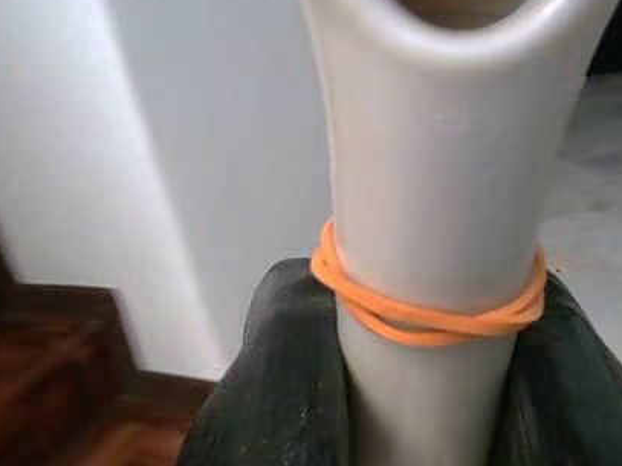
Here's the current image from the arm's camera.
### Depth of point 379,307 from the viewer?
Approx. 0.06 metres.

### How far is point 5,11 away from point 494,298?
Approx. 0.96 metres.

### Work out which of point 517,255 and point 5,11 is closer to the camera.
Point 517,255.

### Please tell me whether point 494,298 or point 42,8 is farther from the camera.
Point 42,8.

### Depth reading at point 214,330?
Approx. 0.97 metres.

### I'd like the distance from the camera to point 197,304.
Approx. 0.95 metres.

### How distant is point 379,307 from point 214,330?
Approx. 0.93 metres.

